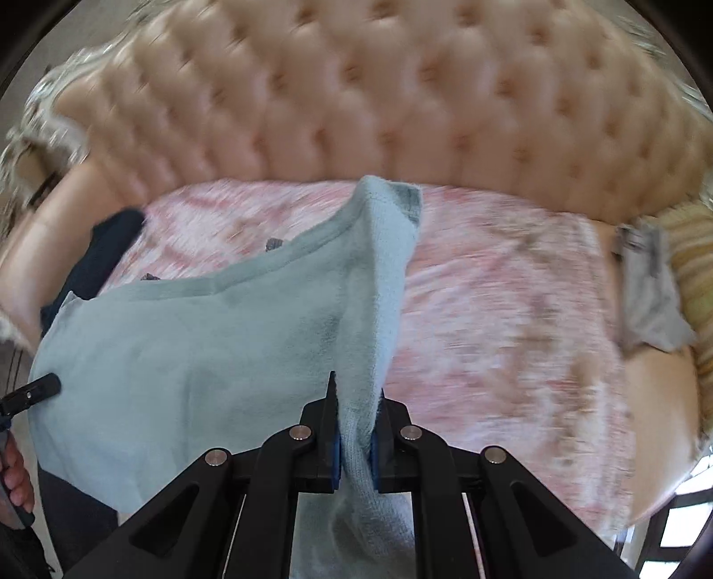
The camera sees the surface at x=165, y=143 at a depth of 44.2 centimetres.
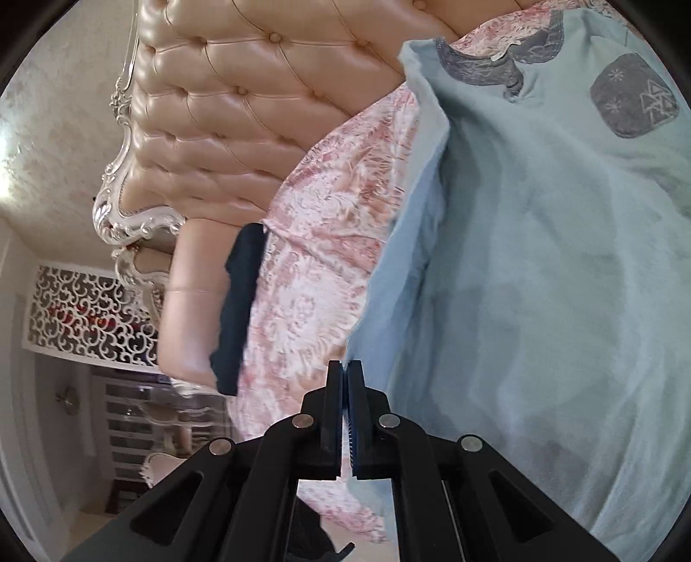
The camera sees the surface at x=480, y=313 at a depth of 13.4 centimetres.
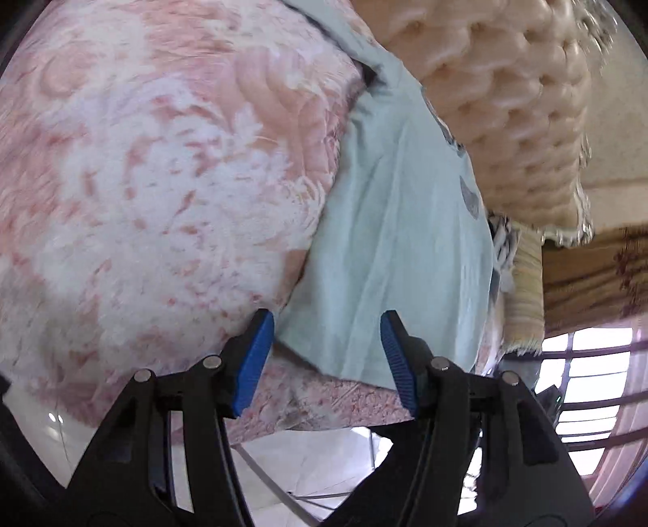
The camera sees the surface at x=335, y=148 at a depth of 17.5 centimetres.
